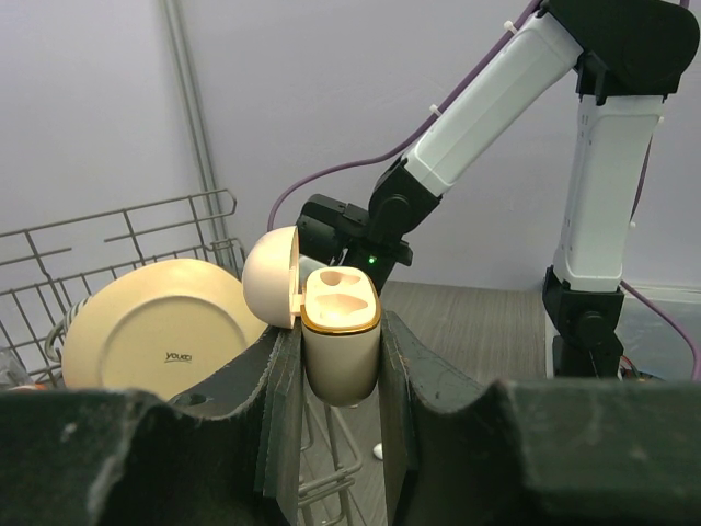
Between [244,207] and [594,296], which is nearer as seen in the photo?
[594,296]

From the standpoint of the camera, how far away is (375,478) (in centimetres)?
43.3

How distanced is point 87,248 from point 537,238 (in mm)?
794

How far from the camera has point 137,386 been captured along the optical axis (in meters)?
0.40

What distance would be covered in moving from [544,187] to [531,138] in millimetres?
87

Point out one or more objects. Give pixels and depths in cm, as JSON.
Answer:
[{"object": "charging case", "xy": [342, 366], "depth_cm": 11.6}, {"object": "lid", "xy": [271, 275], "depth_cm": 11.4}]

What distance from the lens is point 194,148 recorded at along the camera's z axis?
0.95 meters

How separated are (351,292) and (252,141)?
2.809 feet

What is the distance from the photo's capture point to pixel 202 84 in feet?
2.96

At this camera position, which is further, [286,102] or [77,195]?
[286,102]

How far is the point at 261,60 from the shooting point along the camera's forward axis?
2.731 feet

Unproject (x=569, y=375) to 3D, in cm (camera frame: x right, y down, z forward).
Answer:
(25.0, 12.6, 49.1)

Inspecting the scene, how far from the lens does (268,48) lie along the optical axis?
32.20 inches

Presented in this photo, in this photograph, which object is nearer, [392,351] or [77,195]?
[392,351]

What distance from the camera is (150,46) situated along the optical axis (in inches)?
32.46

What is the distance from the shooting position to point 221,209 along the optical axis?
3.290 ft

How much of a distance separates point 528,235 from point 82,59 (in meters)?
0.82

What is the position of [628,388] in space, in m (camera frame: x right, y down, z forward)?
(0.023, 0.010, 0.035)
